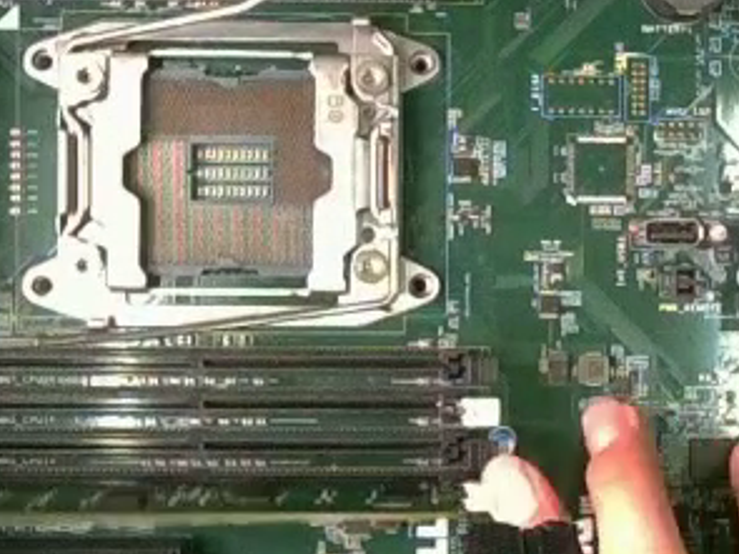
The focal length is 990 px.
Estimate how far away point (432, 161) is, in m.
0.250
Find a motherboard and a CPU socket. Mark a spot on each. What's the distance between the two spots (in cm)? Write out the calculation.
Motherboard: pixel (159, 307), depth ~ 24.6 cm
CPU socket: pixel (231, 146), depth ~ 24.6 cm
Offset in the image plane ~ 4.4 cm
Depth offset = 24.6 - 24.6 = 0.0 cm
Distance = sqrt(offset in the image plane**2 + depth offset**2) = sqrt(4.4**2 + 0.0**2) = 4.4 cm
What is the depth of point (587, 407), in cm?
25.1
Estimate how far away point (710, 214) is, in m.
0.254
